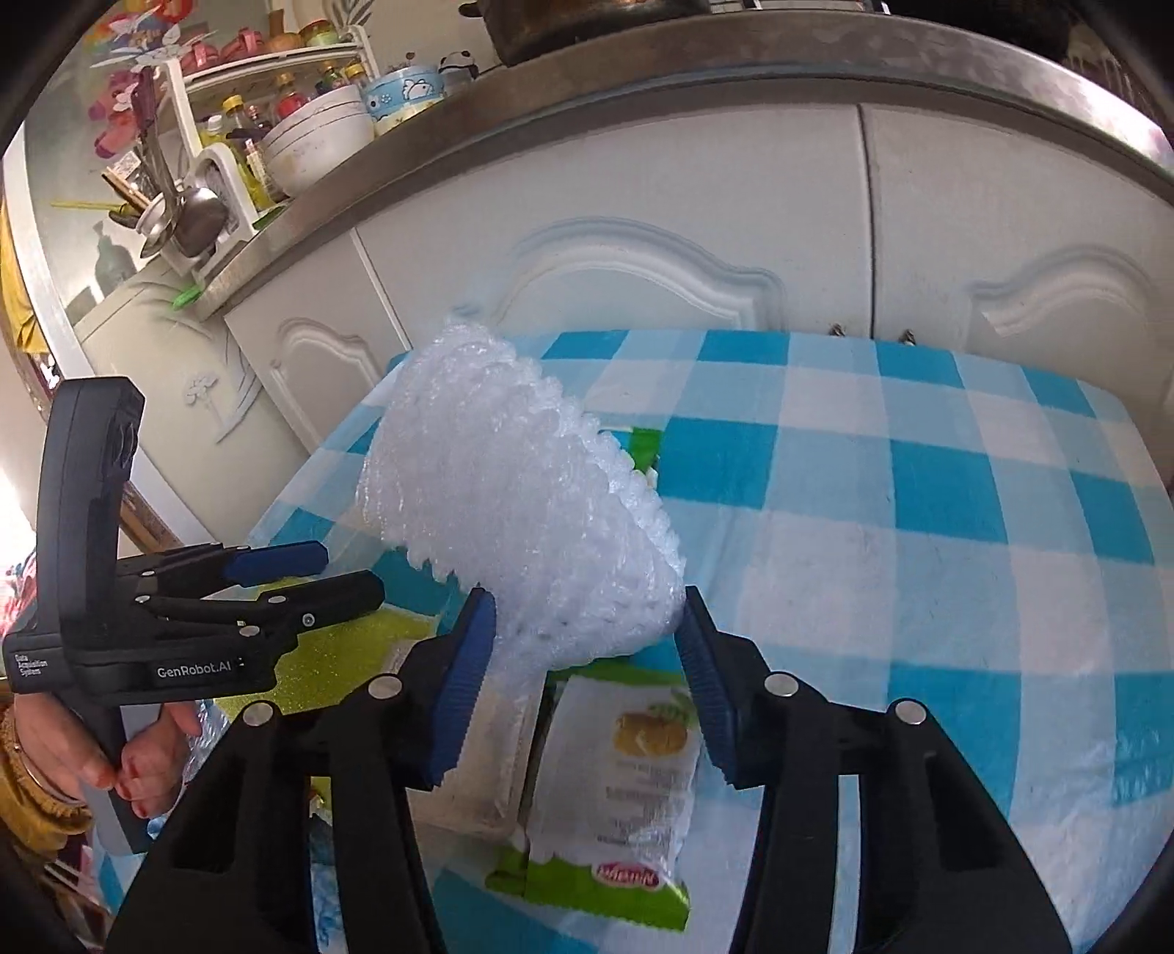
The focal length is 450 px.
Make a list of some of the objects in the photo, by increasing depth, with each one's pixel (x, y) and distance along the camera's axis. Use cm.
yellow green packet: [326, 663], 16.8 cm
white bowl: [298, 164], 29.5 cm

